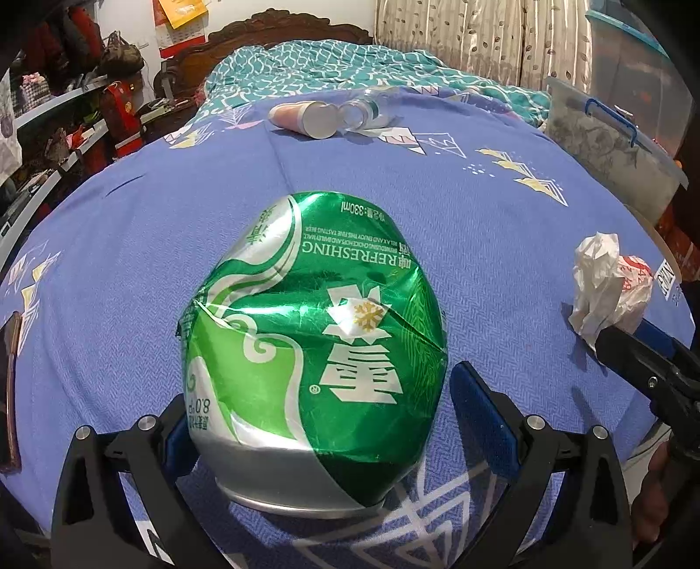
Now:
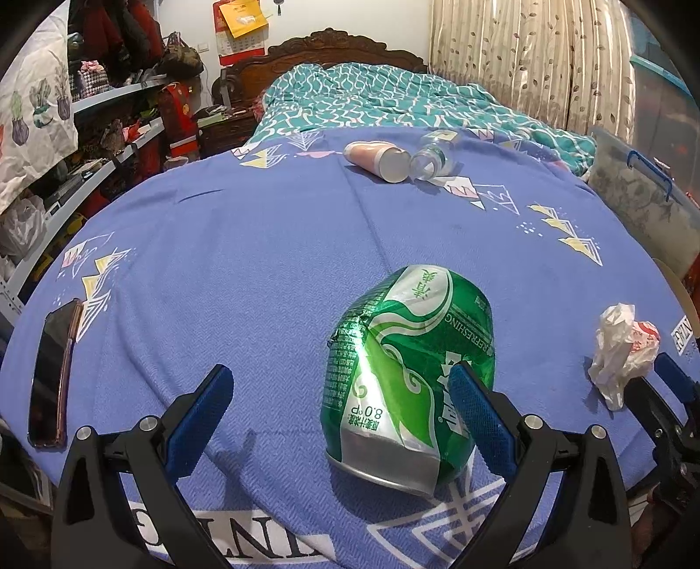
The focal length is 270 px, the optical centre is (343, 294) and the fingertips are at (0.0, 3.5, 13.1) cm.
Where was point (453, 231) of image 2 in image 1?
[385, 175]
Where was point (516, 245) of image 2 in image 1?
[464, 186]
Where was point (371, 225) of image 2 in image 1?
[287, 179]
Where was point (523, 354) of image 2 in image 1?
[486, 305]
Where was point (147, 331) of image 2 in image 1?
[61, 332]
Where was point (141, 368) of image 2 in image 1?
[57, 372]
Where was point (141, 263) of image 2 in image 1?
[64, 263]
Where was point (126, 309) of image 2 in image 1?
[47, 313]
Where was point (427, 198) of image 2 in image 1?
[357, 148]
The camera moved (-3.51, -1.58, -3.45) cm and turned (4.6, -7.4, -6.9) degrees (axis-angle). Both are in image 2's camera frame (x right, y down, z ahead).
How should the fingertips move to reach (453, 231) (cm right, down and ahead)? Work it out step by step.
Same point in image 1: (385, 175)
Lens distortion: too large to triangulate
Estimated depth ≈ 25.6 cm
Right of the camera ≈ 11.3 cm
Down from the camera ≈ -6.5 cm
Offset = (right, down, depth) - fingertips = (11.3, -6.5, 25.6) - (0.0, 3.5, 13.1) = (11.3, -10.0, 12.5) cm
Would closing now pinch that exact spot? no
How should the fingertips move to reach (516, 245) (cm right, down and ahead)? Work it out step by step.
Same point in image 1: (464, 186)
Lens distortion: too large to triangulate
Estimated depth ≈ 24.4 cm
Right of the camera ≈ 18.6 cm
Down from the camera ≈ -5.3 cm
Offset = (right, down, depth) - fingertips = (18.6, -5.3, 24.4) - (0.0, 3.5, 13.1) = (18.6, -8.8, 11.3) cm
Would closing now pinch that exact spot? no
